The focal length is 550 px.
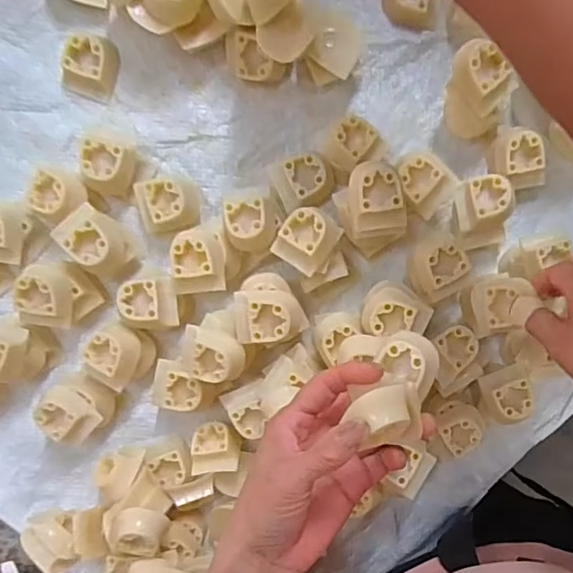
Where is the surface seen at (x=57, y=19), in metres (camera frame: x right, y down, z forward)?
(-0.169, -0.197, 0.514)

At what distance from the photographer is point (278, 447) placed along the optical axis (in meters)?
0.306

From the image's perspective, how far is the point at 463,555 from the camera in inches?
14.05

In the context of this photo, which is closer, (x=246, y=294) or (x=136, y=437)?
(x=246, y=294)

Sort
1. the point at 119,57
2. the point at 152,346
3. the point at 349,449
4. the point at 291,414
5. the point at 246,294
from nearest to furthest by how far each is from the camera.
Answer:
the point at 349,449
the point at 291,414
the point at 246,294
the point at 152,346
the point at 119,57

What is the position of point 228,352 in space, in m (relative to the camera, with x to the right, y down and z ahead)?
(-0.039, 0.053, 0.411)

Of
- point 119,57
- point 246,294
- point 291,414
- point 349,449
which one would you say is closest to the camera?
point 349,449

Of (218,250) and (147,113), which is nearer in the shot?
(218,250)

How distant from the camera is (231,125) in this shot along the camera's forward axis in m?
0.490

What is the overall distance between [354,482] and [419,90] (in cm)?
32.3

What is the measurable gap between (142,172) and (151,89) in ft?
0.216

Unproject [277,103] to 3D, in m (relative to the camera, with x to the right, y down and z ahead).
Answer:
(-0.001, -0.138, 0.484)

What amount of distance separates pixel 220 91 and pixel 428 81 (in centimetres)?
16.7

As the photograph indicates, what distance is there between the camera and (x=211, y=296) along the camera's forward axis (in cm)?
49.3

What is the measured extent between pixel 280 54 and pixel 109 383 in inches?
10.78

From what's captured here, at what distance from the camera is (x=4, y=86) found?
1.665 ft

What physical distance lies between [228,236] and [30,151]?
7.02 inches

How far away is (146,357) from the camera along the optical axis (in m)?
0.455

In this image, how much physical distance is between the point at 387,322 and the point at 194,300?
6.83 inches

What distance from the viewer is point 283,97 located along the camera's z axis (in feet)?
1.586

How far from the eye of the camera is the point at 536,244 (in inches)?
16.37

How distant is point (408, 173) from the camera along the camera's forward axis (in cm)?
44.0
